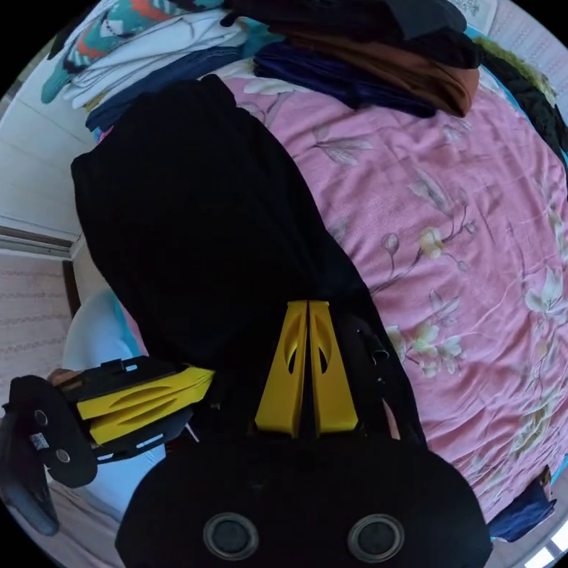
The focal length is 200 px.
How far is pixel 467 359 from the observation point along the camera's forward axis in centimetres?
14.8

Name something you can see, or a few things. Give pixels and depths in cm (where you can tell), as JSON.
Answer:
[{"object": "quilt", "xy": [478, 236], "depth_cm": 15.4}, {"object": "pants", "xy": [196, 222]}]

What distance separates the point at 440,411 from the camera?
0.145 m

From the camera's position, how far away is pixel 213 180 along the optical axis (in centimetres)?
18.6

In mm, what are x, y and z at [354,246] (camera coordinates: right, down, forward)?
(61, -34, 171)

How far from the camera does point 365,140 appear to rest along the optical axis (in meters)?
0.183

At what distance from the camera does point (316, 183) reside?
0.181 meters

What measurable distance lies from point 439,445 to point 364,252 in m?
0.240

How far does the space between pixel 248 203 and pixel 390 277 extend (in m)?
0.145

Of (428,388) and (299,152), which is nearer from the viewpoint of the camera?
(428,388)

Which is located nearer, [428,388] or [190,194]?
[428,388]

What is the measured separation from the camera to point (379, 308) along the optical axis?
0.534ft

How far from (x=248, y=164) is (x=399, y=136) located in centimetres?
17.5

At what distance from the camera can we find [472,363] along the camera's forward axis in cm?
14.6

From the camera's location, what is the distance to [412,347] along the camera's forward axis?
0.156 m

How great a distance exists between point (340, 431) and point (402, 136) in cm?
28.1

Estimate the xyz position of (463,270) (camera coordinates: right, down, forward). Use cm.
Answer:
(18.1, -1.8, 15.6)
